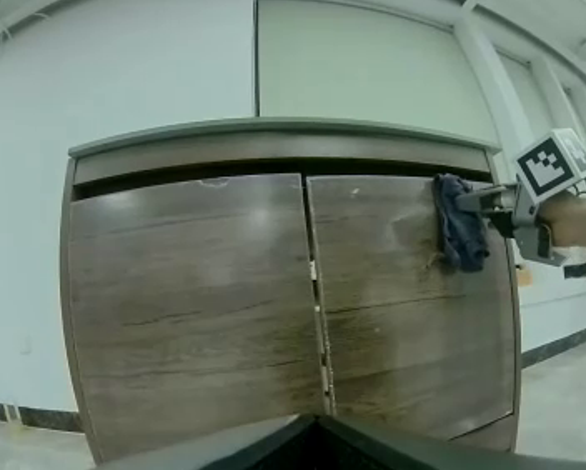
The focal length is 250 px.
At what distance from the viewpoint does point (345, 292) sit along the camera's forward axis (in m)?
0.332

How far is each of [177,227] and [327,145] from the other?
24.9 cm

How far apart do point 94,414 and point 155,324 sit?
0.178 meters

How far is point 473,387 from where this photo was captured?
0.999 ft

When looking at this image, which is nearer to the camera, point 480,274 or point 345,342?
point 345,342

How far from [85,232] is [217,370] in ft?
0.919

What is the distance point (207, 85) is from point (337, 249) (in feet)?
3.552

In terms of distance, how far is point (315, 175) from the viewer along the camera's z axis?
37.9 centimetres

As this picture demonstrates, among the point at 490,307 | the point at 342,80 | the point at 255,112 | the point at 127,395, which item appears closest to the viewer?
the point at 127,395

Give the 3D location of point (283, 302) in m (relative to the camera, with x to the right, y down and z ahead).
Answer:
(-0.013, 0.089, 0.323)

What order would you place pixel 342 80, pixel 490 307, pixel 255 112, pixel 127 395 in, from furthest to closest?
pixel 342 80, pixel 255 112, pixel 490 307, pixel 127 395

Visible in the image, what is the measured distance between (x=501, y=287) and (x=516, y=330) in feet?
0.295

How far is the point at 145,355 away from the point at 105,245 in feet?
0.544

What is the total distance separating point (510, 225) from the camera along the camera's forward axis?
0.984 ft

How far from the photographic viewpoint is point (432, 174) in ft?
1.325

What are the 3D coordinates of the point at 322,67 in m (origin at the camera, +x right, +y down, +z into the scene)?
(0.144, -0.912, 1.287)

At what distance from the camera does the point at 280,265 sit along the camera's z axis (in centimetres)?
33.6

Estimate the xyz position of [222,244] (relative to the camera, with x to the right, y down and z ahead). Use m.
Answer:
(-0.096, 0.011, 0.336)

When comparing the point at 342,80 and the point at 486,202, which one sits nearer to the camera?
the point at 486,202

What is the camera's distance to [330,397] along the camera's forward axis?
29.3cm

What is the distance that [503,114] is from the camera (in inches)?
50.91

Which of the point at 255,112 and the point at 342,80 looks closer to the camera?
the point at 255,112

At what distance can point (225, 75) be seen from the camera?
42.62 inches
